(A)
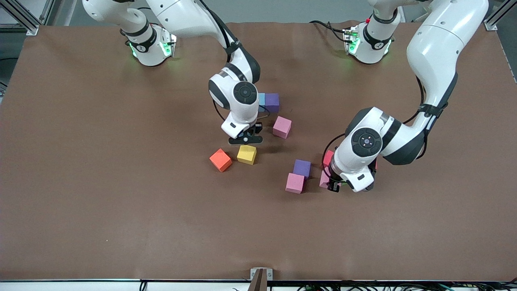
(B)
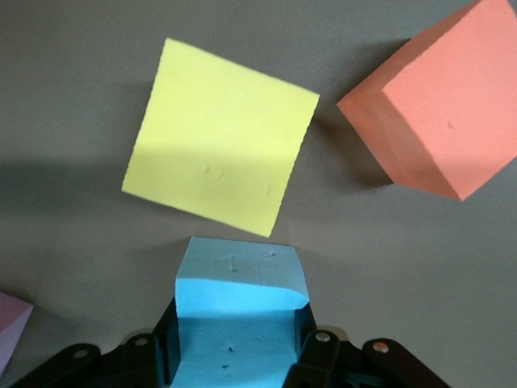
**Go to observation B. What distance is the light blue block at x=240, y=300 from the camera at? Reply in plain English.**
Looks like 12.8 cm.

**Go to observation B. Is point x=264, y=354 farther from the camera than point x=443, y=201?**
Nope

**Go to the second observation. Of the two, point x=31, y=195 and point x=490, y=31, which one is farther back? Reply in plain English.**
Farther: point x=31, y=195

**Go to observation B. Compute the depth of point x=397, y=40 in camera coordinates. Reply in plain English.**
17.8 cm or so.

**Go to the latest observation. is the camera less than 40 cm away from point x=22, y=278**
Yep

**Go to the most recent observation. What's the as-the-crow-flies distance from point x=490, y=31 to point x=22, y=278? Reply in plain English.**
26.4 cm or so.

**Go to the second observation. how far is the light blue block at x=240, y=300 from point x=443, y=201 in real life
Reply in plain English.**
Looks like 14.7 cm.

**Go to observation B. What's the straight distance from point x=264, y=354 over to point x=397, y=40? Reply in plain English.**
I get 18.0 cm.

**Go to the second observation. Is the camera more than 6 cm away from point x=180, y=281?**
Yep

